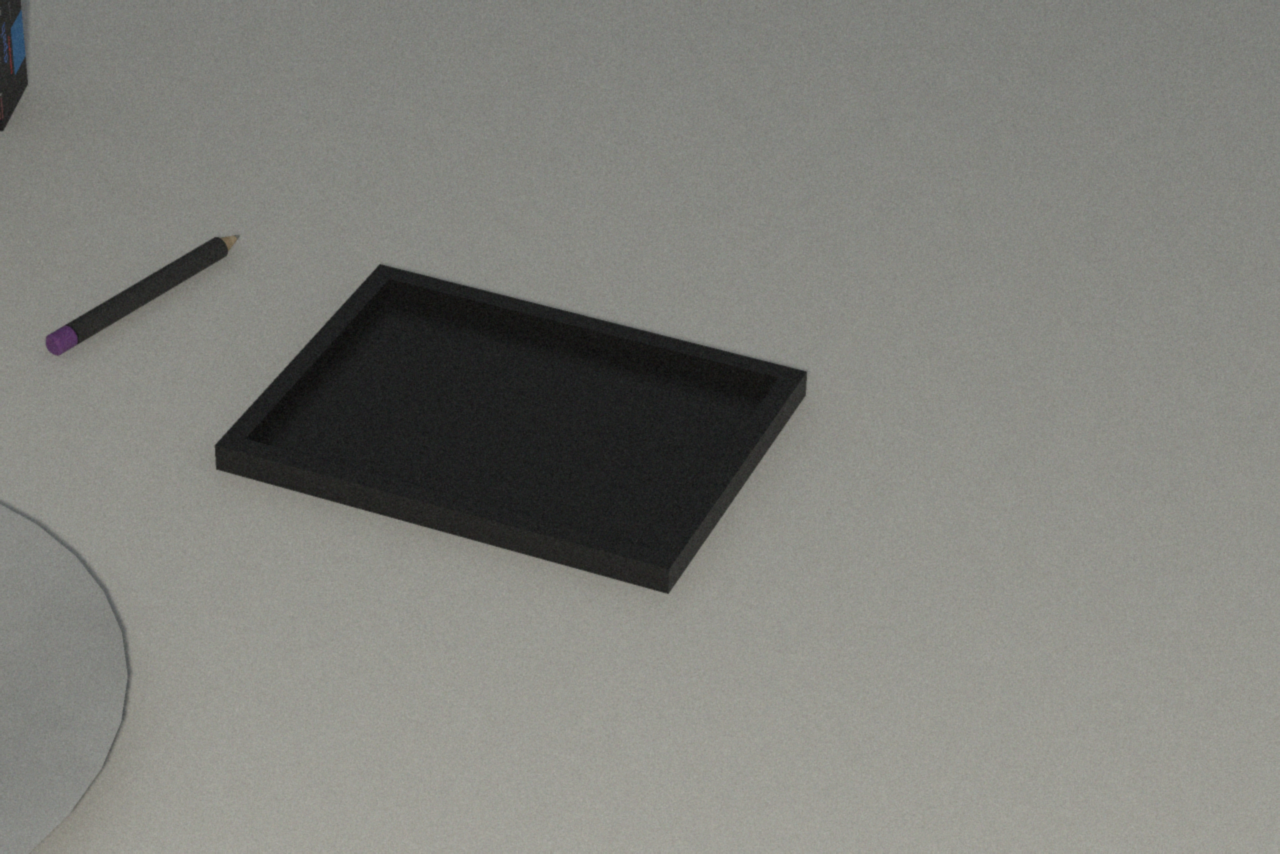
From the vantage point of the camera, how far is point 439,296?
130.9cm

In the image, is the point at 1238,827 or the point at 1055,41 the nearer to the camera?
the point at 1238,827

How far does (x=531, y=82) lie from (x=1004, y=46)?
196 millimetres

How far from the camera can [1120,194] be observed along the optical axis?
1392 millimetres

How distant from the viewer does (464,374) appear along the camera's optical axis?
127.8 cm

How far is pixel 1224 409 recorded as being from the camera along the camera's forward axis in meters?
1.275

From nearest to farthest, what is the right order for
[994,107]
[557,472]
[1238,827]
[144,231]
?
[1238,827], [557,472], [144,231], [994,107]

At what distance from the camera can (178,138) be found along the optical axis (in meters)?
1.412

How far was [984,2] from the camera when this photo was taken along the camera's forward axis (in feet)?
4.972

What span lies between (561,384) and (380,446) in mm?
73

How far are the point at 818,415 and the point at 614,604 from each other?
130mm

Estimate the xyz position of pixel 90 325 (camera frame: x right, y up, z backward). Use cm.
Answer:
(-19.5, 3.6, -129.2)

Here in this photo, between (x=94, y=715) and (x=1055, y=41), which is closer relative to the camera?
(x=94, y=715)

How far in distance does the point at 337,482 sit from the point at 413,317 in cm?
11.1

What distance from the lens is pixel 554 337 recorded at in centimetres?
129.8

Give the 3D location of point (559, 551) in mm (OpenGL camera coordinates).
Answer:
(-26, -41, -1191)

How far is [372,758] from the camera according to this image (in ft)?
3.648
